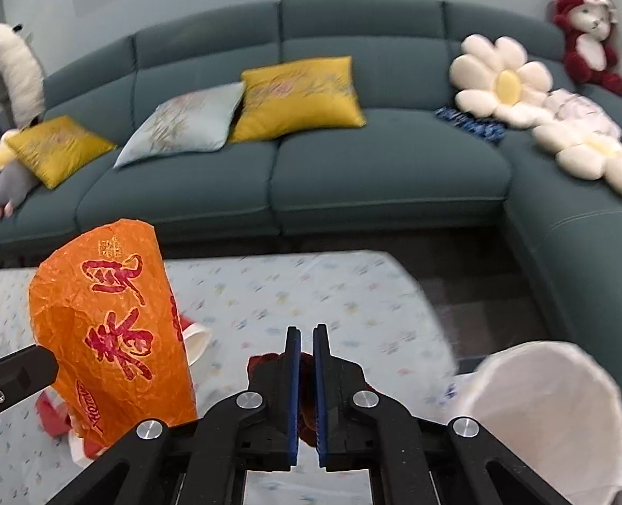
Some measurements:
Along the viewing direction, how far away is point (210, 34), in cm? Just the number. 112.5
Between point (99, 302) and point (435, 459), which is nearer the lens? point (435, 459)
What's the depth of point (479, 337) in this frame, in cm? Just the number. 82.7
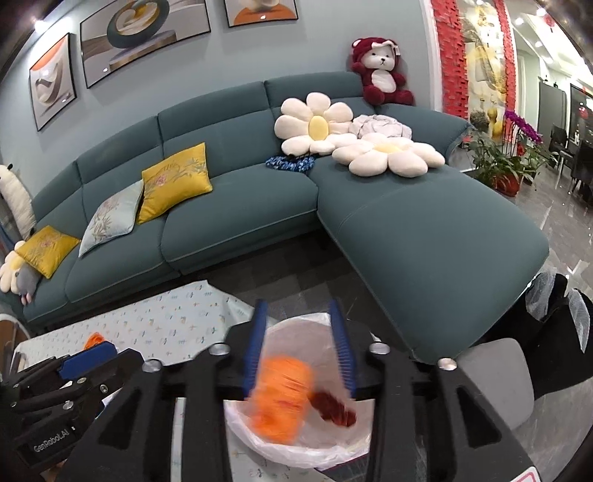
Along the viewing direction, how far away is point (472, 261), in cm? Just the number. 47.8
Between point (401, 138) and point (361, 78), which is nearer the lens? point (401, 138)
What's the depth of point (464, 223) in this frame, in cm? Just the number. 56.9
